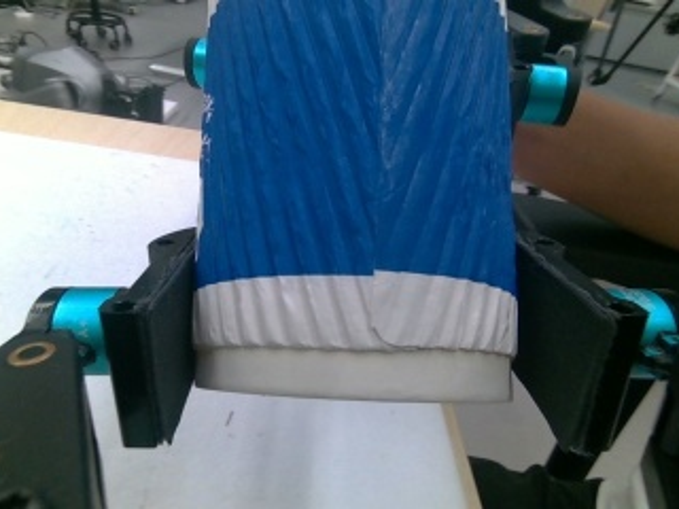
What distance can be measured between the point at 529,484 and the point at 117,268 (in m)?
0.36

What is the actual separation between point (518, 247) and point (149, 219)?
0.998 feet

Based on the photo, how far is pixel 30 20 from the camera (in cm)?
283.7

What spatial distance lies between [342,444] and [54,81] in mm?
1823

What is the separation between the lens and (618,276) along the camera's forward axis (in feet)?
1.10

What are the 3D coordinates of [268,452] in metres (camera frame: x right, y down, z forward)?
(-0.034, 0.093, 0.214)

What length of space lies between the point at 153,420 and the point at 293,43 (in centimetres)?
6.9

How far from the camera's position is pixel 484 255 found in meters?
0.08

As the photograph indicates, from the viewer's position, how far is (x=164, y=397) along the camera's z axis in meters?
0.08

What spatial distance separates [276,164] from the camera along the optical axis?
7.8cm

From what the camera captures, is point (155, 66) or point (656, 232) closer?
point (656, 232)

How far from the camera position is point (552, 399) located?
0.286 ft

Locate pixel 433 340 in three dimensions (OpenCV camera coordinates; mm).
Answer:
(15, 14, 77)

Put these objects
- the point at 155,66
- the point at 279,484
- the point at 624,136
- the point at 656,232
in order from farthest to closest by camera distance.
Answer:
the point at 155,66, the point at 656,232, the point at 624,136, the point at 279,484

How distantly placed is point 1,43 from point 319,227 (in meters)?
3.11

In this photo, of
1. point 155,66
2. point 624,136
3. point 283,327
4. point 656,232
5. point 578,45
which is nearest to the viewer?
point 283,327

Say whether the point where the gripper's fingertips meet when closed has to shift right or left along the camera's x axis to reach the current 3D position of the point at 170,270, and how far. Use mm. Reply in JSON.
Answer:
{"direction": "left", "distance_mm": 33}

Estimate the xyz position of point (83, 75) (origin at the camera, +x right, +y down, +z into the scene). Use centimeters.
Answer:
(-93.2, -65.4, 160.7)

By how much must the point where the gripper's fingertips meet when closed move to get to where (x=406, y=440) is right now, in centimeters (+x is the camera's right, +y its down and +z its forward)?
(3.2, 8.7, 12.2)

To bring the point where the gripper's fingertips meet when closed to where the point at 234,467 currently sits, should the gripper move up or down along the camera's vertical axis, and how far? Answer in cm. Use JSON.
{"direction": "down", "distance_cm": 8.9}

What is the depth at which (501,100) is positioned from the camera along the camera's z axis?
8.8 cm

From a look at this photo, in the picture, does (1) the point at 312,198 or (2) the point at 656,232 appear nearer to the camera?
(1) the point at 312,198

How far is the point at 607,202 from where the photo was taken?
0.33 metres

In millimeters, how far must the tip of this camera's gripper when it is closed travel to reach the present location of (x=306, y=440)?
139

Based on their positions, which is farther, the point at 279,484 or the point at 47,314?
the point at 279,484

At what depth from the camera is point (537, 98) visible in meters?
0.14
